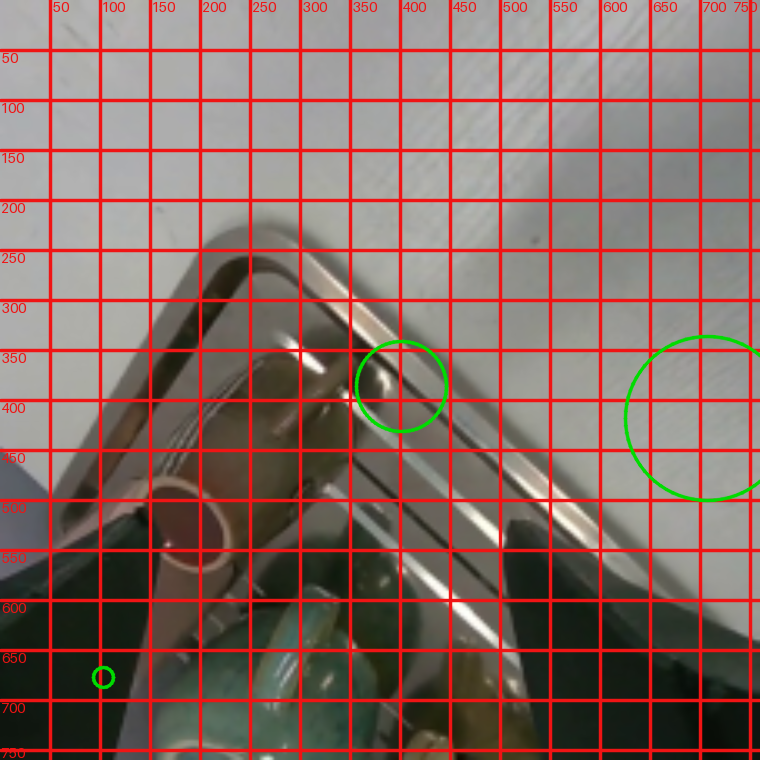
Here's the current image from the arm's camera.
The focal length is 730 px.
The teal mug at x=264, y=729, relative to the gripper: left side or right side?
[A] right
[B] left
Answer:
B
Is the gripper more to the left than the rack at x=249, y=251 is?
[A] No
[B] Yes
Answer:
A
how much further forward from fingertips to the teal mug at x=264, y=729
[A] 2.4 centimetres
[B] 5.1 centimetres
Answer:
A
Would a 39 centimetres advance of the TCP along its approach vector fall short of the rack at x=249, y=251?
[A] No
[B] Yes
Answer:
A
